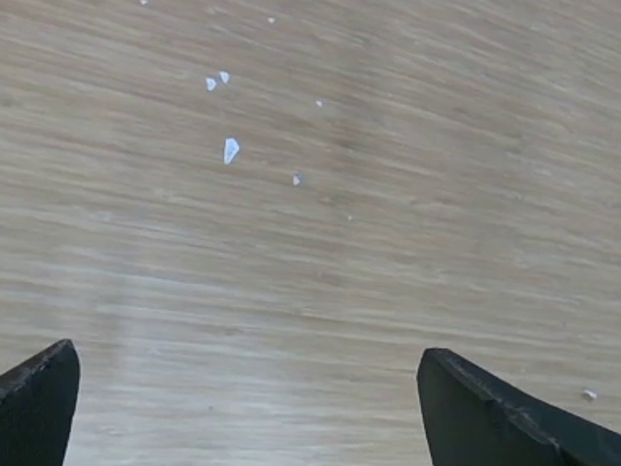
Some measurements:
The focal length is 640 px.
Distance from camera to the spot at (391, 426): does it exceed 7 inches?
Yes.
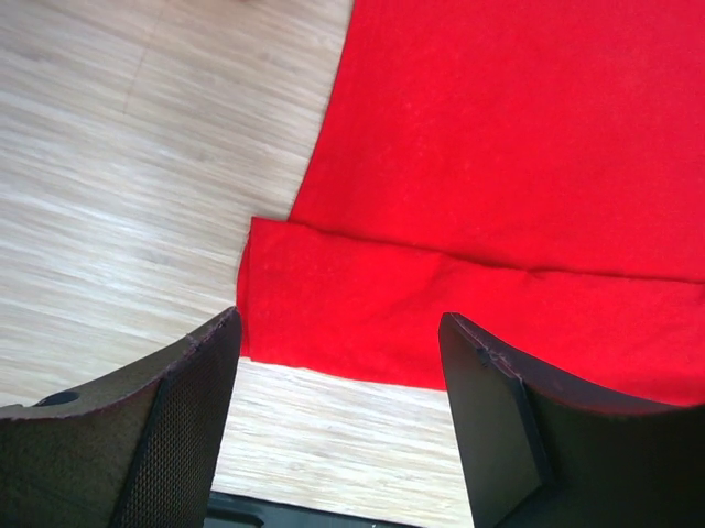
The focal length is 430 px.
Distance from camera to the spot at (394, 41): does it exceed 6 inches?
Yes.
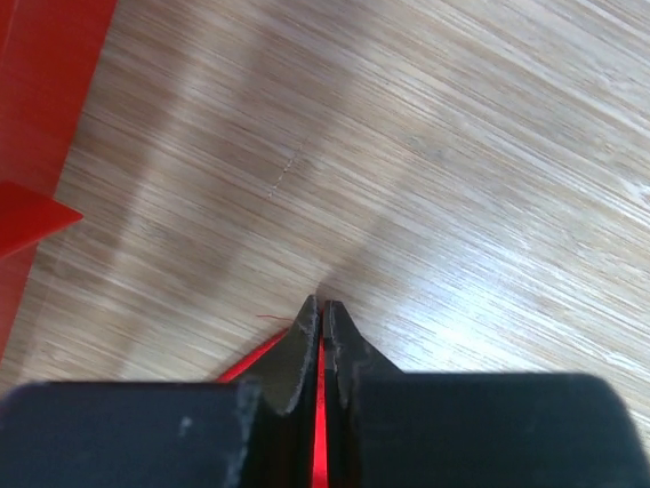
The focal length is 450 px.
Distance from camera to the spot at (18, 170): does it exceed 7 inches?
No.
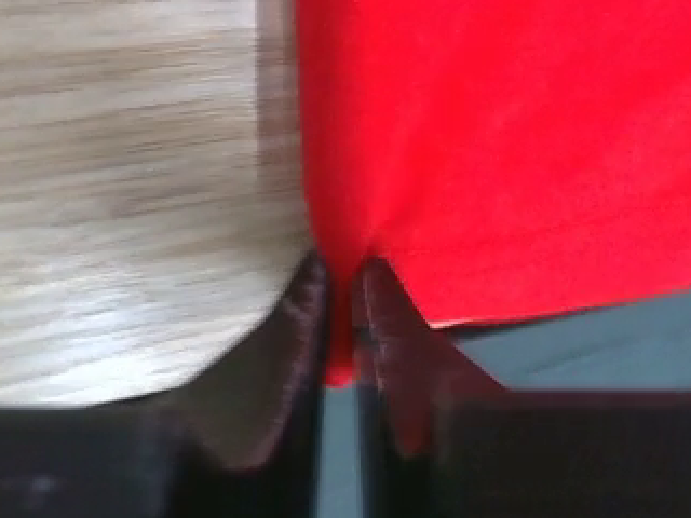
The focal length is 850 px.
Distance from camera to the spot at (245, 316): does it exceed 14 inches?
No.
